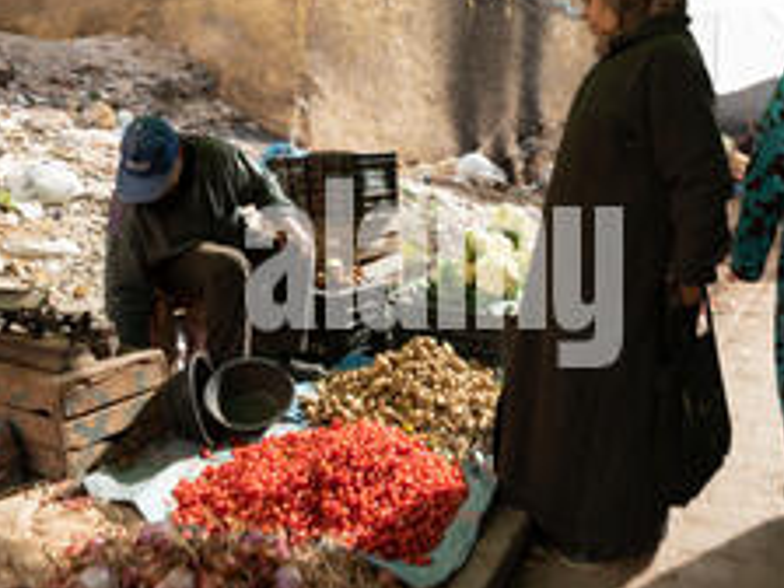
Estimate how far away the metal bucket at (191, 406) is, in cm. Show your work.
Opposite edges: (196, 352), (201, 447)
True span ≈ 40.0 cm
Span in pixels = √((201 - 196)² + (447 - 352)²) = 95 px
Focal length ≈ 720 px
Distance from the camera = focal length · true span / span in pixels = 720 · 40.0 / 95 = 303.2 cm
